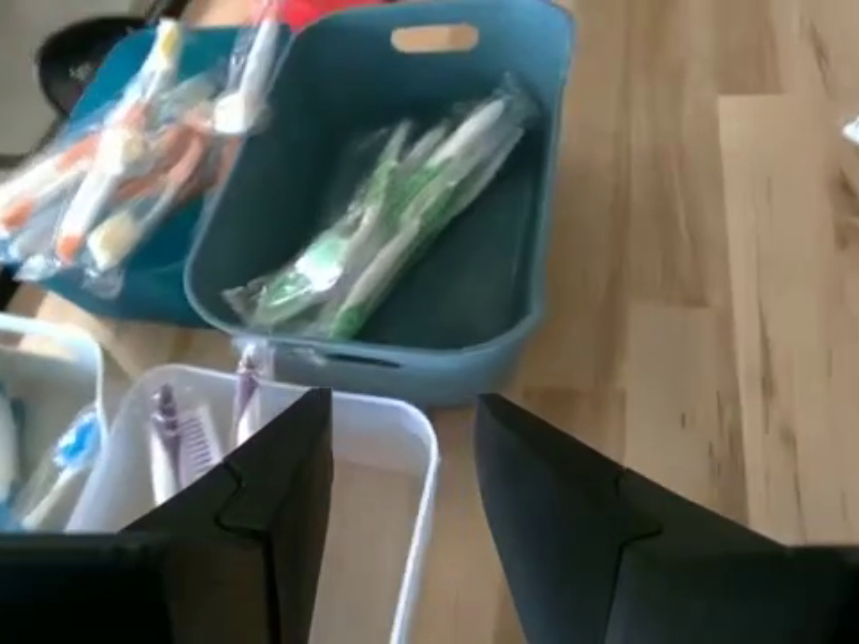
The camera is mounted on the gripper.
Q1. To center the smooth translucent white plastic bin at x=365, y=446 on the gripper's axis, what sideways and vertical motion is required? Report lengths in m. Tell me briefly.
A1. You'd move 0.004 metres to the left and 0.081 metres down.

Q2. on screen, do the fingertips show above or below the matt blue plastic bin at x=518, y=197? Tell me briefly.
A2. The fingertips appear below the matt blue plastic bin at x=518, y=197 in the picture.

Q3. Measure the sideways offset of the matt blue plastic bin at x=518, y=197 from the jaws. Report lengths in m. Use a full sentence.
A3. The left/right displacement of the matt blue plastic bin at x=518, y=197 relative to the tool tip is 0.079 metres to the right.

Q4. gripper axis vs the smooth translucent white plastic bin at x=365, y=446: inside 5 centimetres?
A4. no

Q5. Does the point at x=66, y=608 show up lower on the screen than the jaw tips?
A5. Yes.

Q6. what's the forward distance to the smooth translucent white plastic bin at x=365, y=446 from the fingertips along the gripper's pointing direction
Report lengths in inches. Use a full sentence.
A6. The approach-axis offset between the TCP and the smooth translucent white plastic bin at x=365, y=446 is 4.9 inches.

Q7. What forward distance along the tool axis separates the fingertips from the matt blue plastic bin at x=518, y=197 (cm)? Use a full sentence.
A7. Along where the gripper points, the separation between its tips and the matt blue plastic bin at x=518, y=197 is 22.2 centimetres.

